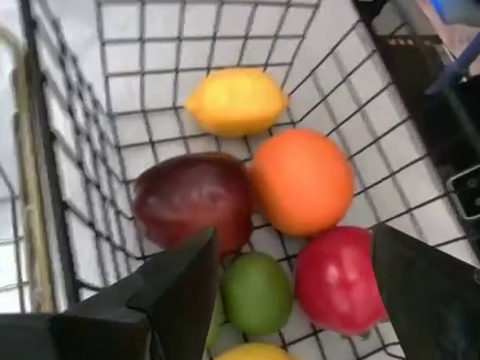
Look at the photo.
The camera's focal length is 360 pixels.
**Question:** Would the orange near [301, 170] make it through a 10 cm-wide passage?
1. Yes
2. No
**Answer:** 1. Yes

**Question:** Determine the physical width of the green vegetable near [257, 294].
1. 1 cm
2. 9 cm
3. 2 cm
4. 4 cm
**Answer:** 4. 4 cm

